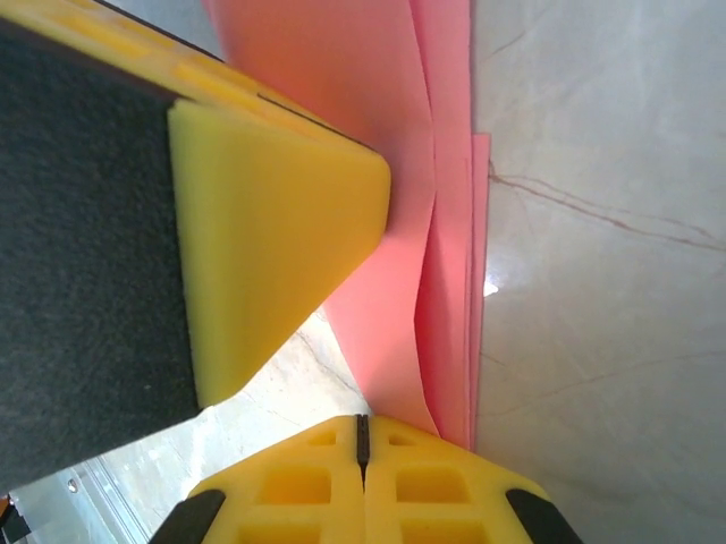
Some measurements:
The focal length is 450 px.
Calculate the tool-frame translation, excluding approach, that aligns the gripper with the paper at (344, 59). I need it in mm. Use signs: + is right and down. (-4, -72)
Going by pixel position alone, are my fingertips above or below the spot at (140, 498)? above
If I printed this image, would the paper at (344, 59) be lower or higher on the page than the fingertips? higher
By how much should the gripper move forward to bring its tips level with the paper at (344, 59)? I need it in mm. 12
